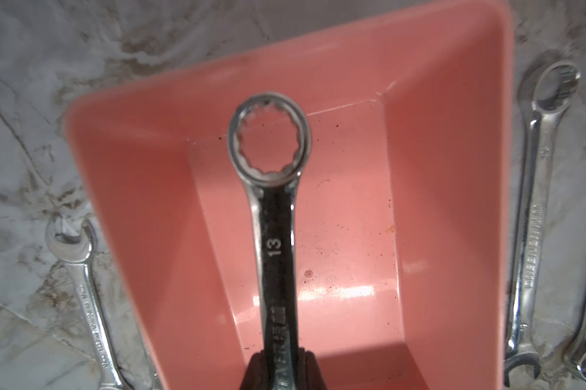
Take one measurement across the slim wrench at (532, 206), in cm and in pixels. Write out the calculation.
Actual span ≈ 21.0 cm
Edges: (511, 369), (552, 63)
Span in the image = √((552 - 511)² + (369 - 63)²) = 309 px
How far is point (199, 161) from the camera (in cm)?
16.5
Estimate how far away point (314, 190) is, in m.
0.168
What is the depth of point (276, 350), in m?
0.082
